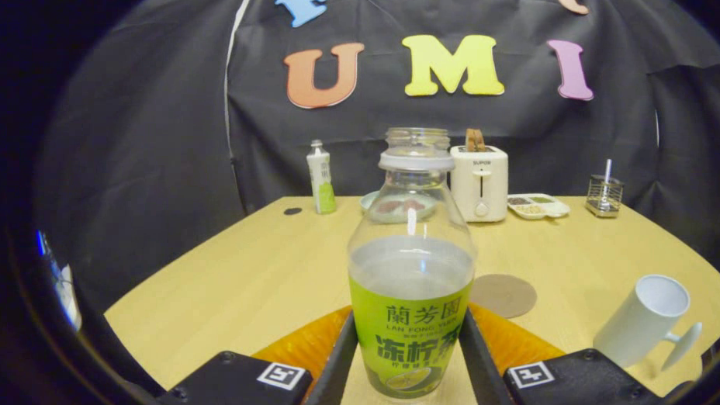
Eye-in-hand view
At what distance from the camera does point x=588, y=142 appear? 57.6 centimeters
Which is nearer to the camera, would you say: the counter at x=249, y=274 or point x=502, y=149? the counter at x=249, y=274
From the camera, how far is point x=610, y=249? 26.7 centimeters
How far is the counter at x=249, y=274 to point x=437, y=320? 36.4 centimeters
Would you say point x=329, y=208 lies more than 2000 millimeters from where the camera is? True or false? false
